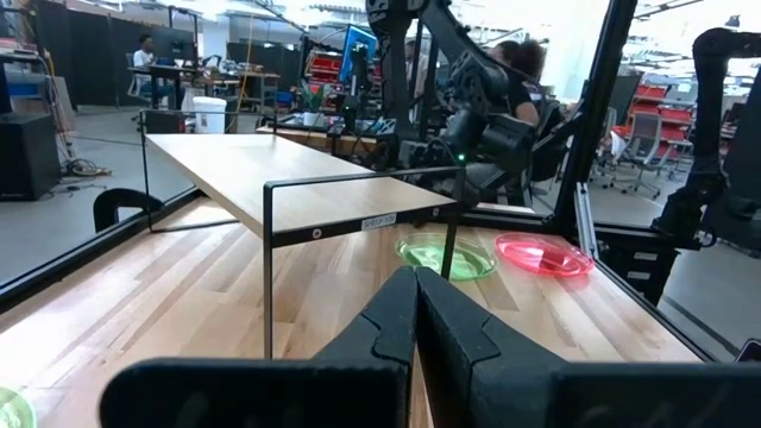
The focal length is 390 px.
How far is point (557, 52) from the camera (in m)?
3.729
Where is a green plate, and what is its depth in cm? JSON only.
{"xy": [419, 247], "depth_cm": 63.4}
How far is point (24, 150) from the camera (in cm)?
258.9
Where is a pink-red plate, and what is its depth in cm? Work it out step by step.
Location: (540, 253)
Edge pixels: (496, 247), (594, 262)
Size in the image = sqrt((594 - 496)^2 + (262 - 247)^2) = 99 px
Physical size: about 16.3 cm
Distance = focal length * physical size / size in the image = 390 * 16.3 / 99 = 64.2 cm
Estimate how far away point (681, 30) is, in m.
3.696
